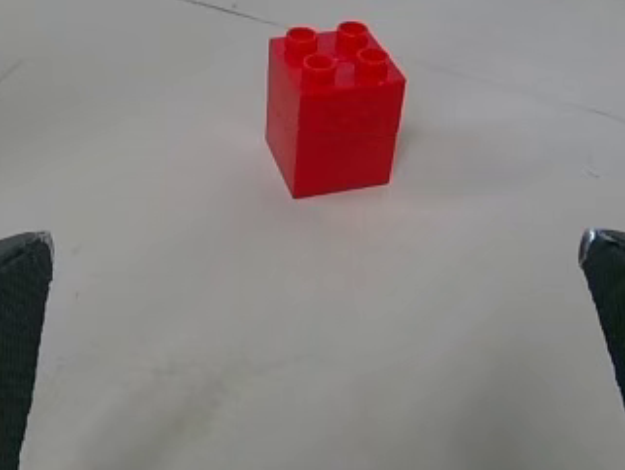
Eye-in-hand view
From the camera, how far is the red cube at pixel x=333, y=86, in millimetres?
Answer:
It's roughly 194 millimetres from the lens.
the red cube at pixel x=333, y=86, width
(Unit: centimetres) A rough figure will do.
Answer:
roughly 4 centimetres
